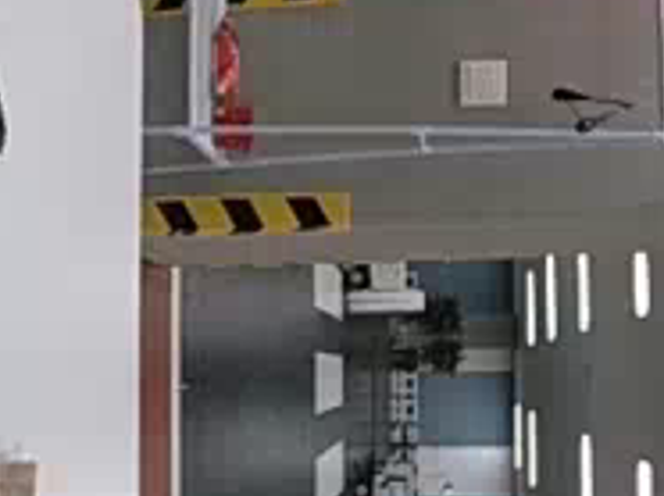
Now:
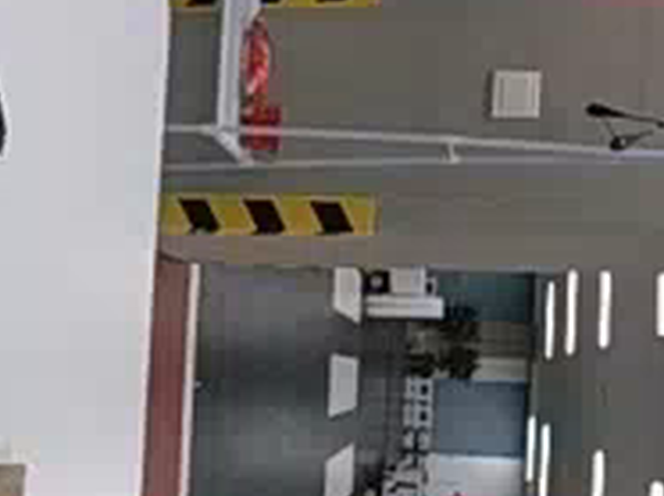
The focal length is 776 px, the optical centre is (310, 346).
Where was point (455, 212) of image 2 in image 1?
[429, 201]
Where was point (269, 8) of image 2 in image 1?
[236, 9]
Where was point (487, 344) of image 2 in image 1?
[469, 335]
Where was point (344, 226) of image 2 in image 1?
[321, 221]
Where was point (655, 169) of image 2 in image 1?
[624, 150]
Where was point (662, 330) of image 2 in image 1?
[639, 310]
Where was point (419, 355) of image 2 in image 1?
[402, 349]
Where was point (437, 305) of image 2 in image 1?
[418, 298]
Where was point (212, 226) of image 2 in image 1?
[190, 228]
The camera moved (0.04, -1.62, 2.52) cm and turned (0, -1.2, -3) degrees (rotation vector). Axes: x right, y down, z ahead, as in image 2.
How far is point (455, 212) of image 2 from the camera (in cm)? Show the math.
Match in image 1: (429, 201)
Lens distortion: small
Without the rotation = (429, 201) rotated by (0, 1.2, 3) degrees = (453, 207)
Parallax in y = 207 − 212 = -5 px, too small to triangulate
Estimated depth ≈ 204.8 cm
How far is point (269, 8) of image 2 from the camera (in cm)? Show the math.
Match in image 1: (236, 9)
Lens distortion: small
Without the rotation = (236, 9) rotated by (0, 1.2, 3) degrees = (270, 7)
Parallax in x = 270 − 269 = 1 px, too small to triangulate
Estimated depth ≈ 216.9 cm
